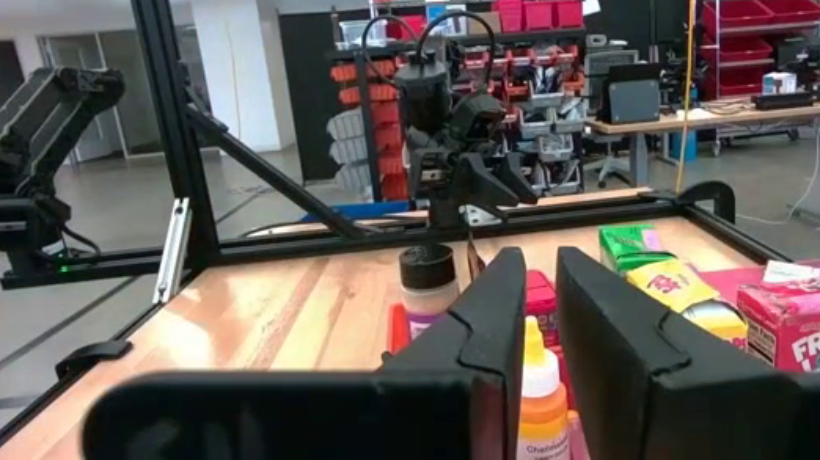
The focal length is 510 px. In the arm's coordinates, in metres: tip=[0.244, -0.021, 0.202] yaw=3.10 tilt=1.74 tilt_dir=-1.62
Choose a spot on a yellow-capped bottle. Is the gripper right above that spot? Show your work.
Yellow-capped bottle: at (544, 394)
Where the gripper would land: below the picture
Gap right in the picture ≈ 0.008 m
Gap up in the picture ≈ 0.141 m
Picture right, in the arm's axes = (cos(yaw), sin(yaw)) = (cos(3.10), sin(3.10)) = (-0.999, 0.042)
Picture up, in the arm's axes = (-sin(yaw), cos(yaw)) = (-0.042, -0.999)
Move = gap right × picture right + gap up × picture up = 0.008 × (-0.999, 0.042) + 0.141 × (-0.042, -0.999) = (-0.014, -0.141) m
Goal = tip + move = (0.244, -0.021) + (-0.014, -0.141) = (0.230, -0.162) m
Length of the move = √((-0.014)² + (-0.141)²) = 0.142 m
Lined up (within 0.02 m)? 0.142 ≥ 0.02, so no
